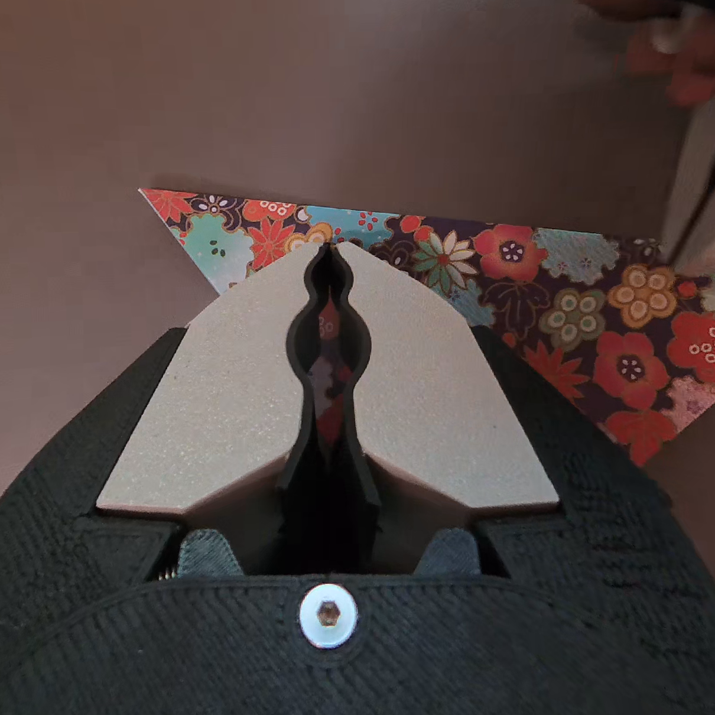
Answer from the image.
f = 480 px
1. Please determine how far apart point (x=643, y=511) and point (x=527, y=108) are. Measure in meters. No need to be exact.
Just about 0.13 m.
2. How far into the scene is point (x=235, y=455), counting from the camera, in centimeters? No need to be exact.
7 cm or so.
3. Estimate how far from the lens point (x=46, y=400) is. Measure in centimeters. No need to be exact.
It's 14 cm away.
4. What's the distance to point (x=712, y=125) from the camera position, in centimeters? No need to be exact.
Estimated at 13 cm.
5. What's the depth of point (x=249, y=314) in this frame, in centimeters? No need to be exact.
10 cm from the camera.
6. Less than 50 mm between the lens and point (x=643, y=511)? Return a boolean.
False
